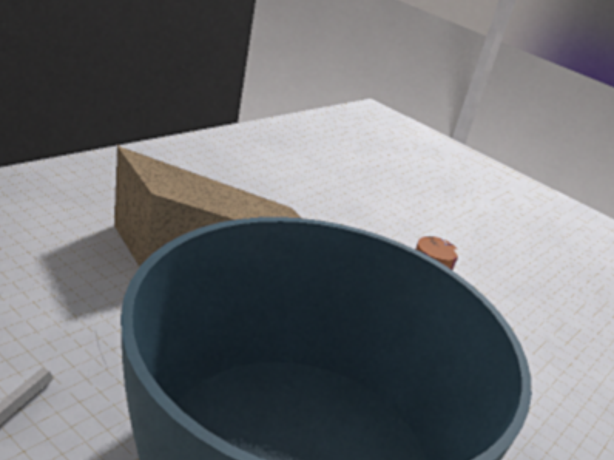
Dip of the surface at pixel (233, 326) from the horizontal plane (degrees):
79 deg
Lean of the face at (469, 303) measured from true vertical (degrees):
4 deg
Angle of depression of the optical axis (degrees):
29 deg
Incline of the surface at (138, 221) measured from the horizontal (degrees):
90 deg
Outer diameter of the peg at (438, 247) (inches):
1 inch
